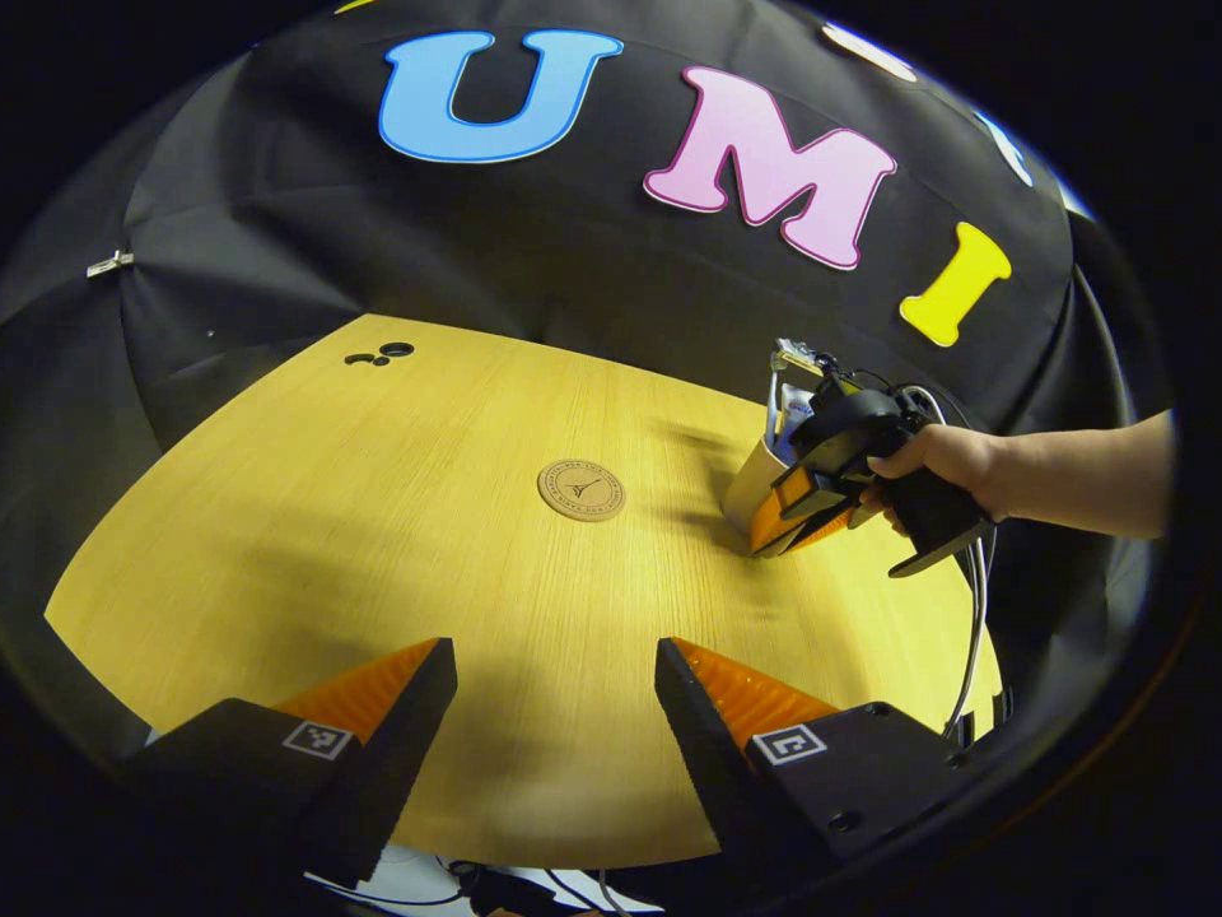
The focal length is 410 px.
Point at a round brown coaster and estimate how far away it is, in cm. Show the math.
Pixel: (582, 492)
Opposite edges: (540, 490), (623, 490)
Size in pixels = 623 − 540 = 83 px
Physical size ≈ 8.8 cm
Depth = focal length × physical size ÷ size in pixels = 410 × 8.8 ÷ 83 = 43.5 cm
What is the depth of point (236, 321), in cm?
49.2
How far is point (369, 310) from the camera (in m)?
0.632
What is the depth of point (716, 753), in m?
0.074
